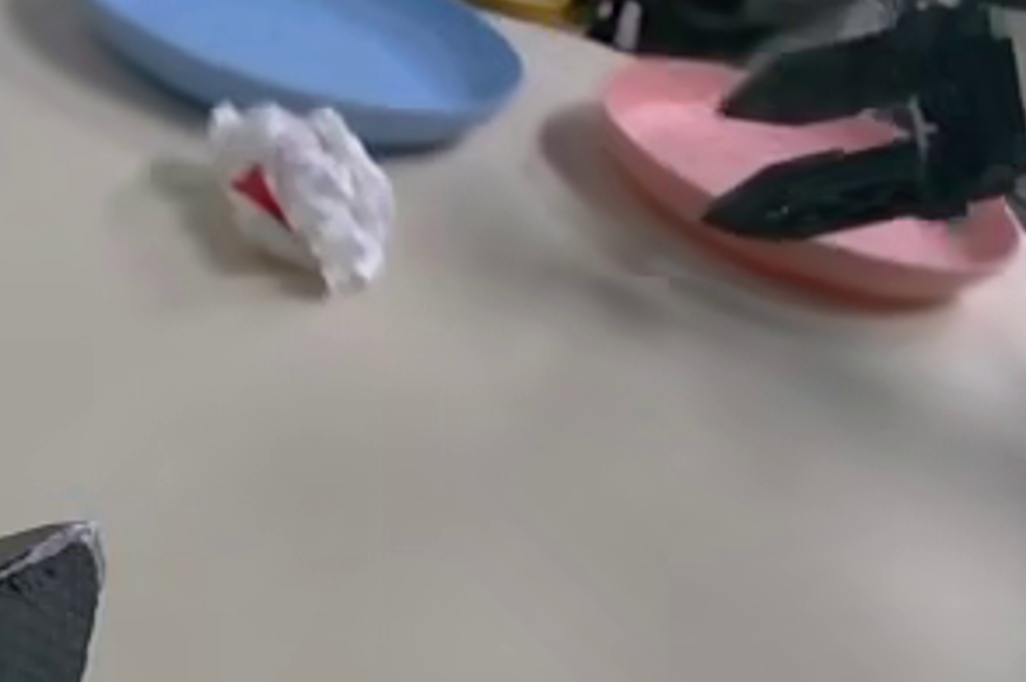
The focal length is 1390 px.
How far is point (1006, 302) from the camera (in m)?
0.57
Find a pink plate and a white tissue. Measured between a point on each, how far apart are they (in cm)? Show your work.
Pink plate: at (954, 260), depth ≈ 57.0 cm
White tissue: at (278, 155), depth ≈ 41.2 cm
Offset in the image plane ≈ 25.9 cm
Depth offset = 57.0 − 41.2 = 15.8 cm
Total distance = √(offset in the image plane² + depth offset²) = √(25.9² + 15.8²) = 30.3 cm
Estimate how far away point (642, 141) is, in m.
0.60
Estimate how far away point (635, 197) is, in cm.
55.3
